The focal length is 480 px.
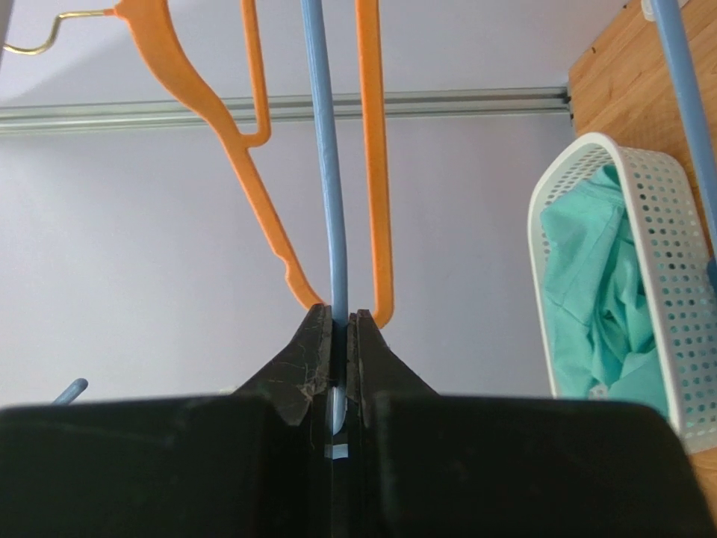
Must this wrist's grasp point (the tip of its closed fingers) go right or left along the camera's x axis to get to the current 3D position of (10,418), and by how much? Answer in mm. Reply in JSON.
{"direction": "left", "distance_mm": 20}

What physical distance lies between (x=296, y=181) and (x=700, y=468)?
2.096ft

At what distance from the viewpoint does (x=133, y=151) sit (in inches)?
30.48

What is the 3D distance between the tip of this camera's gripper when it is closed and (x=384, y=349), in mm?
42

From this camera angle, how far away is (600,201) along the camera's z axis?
0.511 meters

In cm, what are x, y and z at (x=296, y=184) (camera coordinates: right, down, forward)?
(-10.2, -13.8, 78.1)

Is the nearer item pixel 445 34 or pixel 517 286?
pixel 445 34

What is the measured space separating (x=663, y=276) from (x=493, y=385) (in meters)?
0.347

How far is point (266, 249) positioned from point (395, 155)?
0.260 metres

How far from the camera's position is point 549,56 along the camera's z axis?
69.0 cm

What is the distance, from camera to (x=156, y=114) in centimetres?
77.1

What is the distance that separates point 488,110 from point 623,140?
0.245 metres

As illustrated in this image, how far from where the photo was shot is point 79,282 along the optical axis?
73.8cm

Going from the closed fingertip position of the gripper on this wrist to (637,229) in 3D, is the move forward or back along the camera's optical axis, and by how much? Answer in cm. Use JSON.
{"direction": "forward", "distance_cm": 29.7}

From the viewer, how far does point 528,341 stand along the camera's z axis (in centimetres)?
74.6

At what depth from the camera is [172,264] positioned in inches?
29.30

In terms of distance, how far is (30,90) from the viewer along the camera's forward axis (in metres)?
0.716

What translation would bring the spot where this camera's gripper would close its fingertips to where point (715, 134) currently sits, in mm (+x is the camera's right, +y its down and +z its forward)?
(343, -145, 311)

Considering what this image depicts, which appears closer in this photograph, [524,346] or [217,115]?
[217,115]

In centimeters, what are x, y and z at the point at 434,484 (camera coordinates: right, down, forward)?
(0.5, 1.4, 3.1)

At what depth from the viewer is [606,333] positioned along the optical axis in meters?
0.502

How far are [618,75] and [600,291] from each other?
295 millimetres

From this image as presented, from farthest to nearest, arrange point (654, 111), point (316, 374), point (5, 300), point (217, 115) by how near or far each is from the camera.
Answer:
point (5, 300)
point (654, 111)
point (217, 115)
point (316, 374)

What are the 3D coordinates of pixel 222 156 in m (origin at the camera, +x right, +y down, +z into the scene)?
(-0.221, -0.183, 0.777)

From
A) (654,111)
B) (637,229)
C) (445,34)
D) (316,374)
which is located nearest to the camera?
(316,374)

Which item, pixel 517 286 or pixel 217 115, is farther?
pixel 517 286

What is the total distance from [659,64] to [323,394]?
2.007 feet
